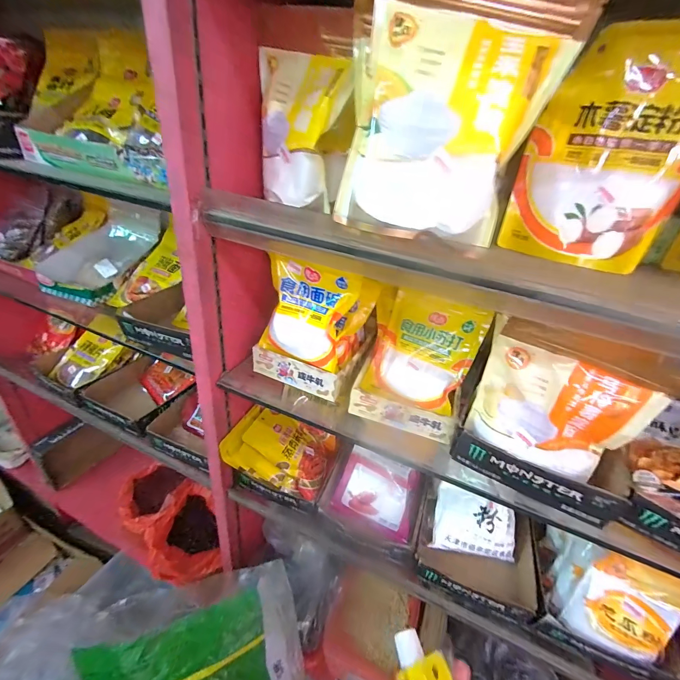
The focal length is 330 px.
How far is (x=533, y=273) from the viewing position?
0.435m

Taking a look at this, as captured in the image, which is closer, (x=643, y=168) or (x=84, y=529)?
(x=643, y=168)

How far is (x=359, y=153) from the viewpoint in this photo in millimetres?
285

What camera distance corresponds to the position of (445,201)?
26.7 cm

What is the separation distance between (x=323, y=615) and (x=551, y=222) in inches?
35.15

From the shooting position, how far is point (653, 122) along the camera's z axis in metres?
0.297

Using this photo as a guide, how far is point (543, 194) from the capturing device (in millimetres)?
354

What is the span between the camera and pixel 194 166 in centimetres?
35.6

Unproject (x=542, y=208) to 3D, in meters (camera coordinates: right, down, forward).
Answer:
(0.217, -0.141, 0.358)

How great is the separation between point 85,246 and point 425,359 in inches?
28.97

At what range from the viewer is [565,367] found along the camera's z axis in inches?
13.69

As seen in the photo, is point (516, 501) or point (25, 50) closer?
point (516, 501)

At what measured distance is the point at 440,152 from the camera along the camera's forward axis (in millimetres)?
254

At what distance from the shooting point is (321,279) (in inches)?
17.67

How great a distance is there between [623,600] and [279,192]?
70.1cm

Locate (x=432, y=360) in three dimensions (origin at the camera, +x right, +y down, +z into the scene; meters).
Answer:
(0.139, 0.031, 0.501)

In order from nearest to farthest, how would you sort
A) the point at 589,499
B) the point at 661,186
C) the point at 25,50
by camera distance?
the point at 661,186
the point at 589,499
the point at 25,50

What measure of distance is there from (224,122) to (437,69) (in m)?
0.241

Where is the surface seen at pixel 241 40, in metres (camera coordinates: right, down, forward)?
(-0.106, -0.322, 0.358)

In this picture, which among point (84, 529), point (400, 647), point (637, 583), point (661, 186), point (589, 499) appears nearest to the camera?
point (400, 647)

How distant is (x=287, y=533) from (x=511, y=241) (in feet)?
2.735

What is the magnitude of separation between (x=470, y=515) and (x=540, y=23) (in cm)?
63.1

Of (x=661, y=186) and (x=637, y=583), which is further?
(x=637, y=583)
